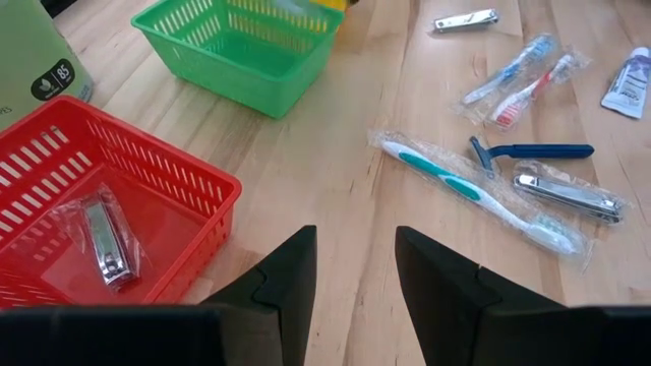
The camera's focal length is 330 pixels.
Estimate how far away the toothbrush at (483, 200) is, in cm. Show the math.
Physical size ≈ 15.6 cm
Endpoints: (385, 151), (574, 246)
Size in the image = √((574 − 385)² + (246 − 151)²) = 212 px
Distance from the camera = focal length × physical size / size in the image = 330 × 15.6 / 212 = 24.3 cm
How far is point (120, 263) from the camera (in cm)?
20.6
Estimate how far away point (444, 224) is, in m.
0.250
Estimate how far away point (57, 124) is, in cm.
22.2
